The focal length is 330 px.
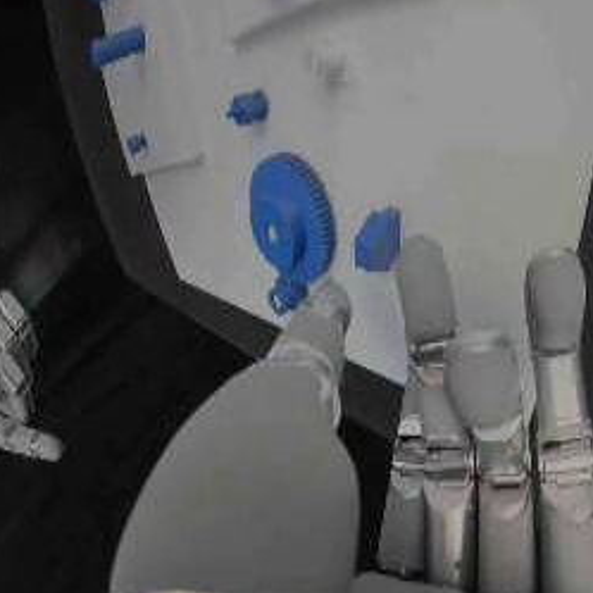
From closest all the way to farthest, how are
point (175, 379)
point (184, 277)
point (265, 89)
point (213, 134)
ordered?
point (265, 89), point (213, 134), point (184, 277), point (175, 379)

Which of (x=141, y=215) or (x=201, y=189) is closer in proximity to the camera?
(x=201, y=189)

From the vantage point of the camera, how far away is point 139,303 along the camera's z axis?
139.7cm

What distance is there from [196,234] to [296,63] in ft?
0.62

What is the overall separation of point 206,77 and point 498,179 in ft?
0.58

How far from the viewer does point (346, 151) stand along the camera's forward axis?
14.5cm

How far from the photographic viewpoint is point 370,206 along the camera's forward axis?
149 millimetres

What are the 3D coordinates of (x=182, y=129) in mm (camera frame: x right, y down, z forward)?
(-83, -96, 224)

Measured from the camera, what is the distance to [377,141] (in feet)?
0.43

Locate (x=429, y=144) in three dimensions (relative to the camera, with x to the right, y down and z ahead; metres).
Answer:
(0.048, -0.049, 0.115)

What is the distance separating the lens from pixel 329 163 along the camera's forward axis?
155 millimetres

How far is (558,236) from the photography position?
0.297ft

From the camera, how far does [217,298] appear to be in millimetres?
341

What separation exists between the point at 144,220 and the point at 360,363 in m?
0.34

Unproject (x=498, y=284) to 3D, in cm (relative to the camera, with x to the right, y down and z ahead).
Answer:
(8.1, -0.7, 11.6)

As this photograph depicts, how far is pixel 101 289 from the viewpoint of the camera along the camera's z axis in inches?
48.61

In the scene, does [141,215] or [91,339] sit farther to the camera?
[91,339]

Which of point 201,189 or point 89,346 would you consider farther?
point 89,346

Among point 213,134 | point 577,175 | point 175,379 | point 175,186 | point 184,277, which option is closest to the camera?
point 577,175

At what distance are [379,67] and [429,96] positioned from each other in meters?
0.02

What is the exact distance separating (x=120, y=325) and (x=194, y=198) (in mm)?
1288

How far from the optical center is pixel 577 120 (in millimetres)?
72

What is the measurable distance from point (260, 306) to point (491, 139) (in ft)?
0.68
